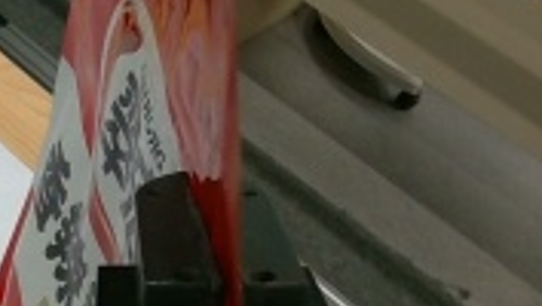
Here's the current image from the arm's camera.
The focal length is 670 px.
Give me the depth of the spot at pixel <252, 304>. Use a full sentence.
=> Measured from the camera, the spot at pixel <252, 304> is 3.2in away.
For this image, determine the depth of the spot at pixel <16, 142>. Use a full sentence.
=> Looking through the camera, the spot at pixel <16, 142> is about 19.2in away.
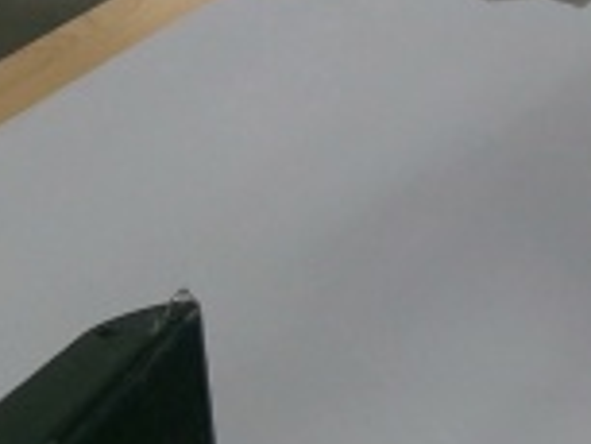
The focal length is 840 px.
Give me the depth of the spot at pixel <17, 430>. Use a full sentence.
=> Measured from the camera, the spot at pixel <17, 430> is 2.9in away.
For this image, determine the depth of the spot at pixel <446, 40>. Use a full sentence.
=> Looking through the camera, the spot at pixel <446, 40> is about 15.0in away.
